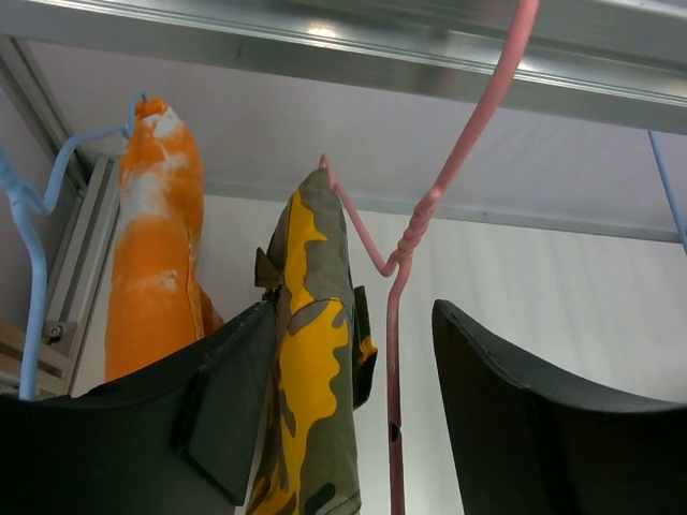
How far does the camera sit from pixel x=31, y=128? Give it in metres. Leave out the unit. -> 0.470
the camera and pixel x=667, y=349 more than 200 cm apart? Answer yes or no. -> no
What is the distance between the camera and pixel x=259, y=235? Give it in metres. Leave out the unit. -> 0.597
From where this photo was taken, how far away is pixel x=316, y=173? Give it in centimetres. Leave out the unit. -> 34.3
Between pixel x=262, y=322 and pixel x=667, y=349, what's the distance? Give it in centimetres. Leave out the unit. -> 74.7
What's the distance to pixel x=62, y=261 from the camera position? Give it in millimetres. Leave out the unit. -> 522
